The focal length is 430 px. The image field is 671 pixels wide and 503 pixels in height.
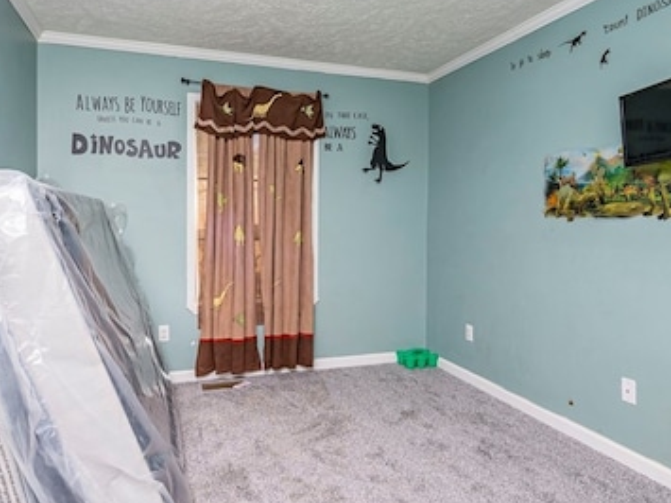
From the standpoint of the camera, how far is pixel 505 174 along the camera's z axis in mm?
2824

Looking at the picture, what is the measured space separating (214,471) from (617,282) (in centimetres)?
212

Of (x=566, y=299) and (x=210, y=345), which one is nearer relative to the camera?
(x=566, y=299)

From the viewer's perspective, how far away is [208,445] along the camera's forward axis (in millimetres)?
2217

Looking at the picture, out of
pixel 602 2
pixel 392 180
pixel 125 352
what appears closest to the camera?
pixel 125 352

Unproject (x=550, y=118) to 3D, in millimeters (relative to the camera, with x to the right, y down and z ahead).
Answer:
(1222, -778, 2502)

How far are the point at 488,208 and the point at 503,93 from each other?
76cm

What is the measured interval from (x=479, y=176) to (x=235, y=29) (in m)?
1.90

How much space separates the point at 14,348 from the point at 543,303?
2538mm

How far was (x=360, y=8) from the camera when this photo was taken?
2.36m

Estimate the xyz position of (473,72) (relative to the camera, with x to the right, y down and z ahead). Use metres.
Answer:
(0.97, -1.30, 3.07)

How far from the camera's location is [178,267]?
3.00 metres

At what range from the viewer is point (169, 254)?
297 cm

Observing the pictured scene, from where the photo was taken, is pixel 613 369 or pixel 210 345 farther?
pixel 210 345

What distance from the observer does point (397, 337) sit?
3606 millimetres

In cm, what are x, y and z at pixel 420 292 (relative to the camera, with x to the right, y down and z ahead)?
(69, 32, 366)

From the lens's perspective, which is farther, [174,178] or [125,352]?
[174,178]

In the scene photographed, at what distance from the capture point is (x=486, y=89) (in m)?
2.96

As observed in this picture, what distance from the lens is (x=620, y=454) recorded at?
222cm

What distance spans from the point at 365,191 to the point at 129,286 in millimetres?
1886

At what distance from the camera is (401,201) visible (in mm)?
3549

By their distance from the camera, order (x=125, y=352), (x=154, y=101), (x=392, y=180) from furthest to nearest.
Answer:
(x=392, y=180)
(x=154, y=101)
(x=125, y=352)

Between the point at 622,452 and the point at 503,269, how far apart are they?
1111mm
